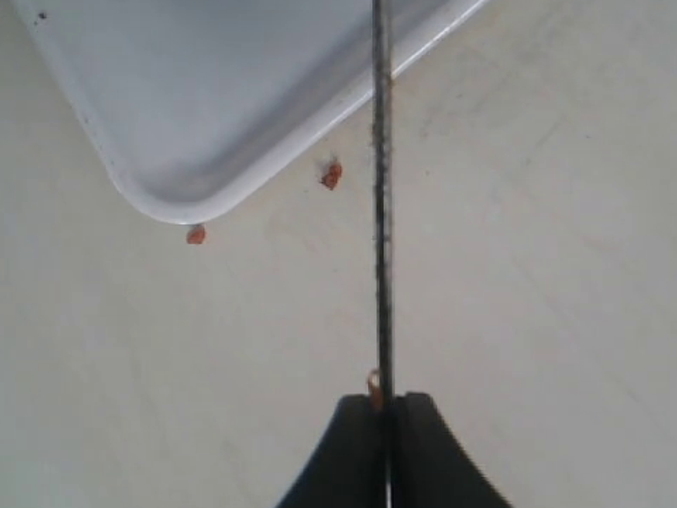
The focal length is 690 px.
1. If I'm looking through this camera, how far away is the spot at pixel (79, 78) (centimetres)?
24.8 cm
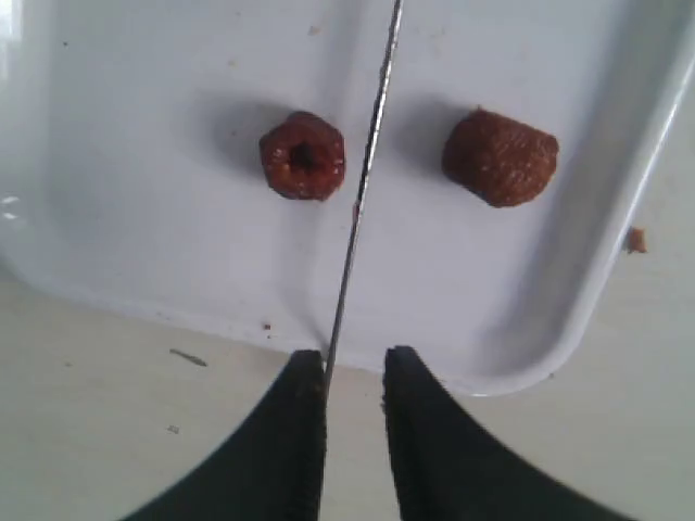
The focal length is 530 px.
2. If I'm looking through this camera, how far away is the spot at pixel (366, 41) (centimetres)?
15.5 cm
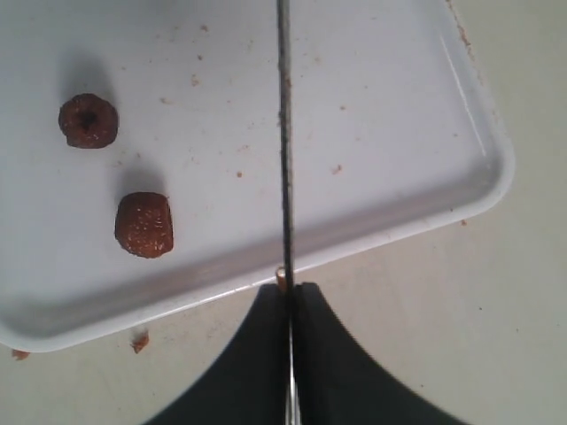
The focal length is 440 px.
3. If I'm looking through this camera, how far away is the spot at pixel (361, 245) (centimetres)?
21.2 cm
